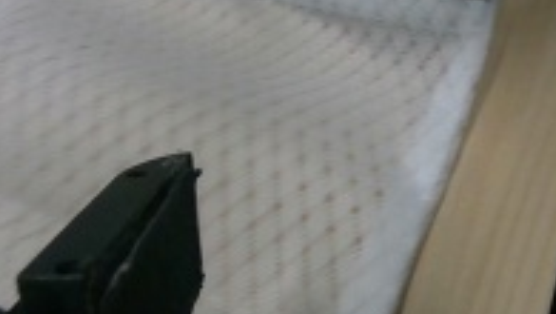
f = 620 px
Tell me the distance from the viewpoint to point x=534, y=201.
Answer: 0.151 metres
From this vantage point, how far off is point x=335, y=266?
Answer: 0.142 metres
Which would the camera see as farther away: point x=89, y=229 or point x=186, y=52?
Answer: Point x=186, y=52
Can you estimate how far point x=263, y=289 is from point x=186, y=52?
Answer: 0.075 metres
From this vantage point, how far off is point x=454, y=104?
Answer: 0.164 metres
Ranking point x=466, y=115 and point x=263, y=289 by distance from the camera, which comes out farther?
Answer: Point x=466, y=115
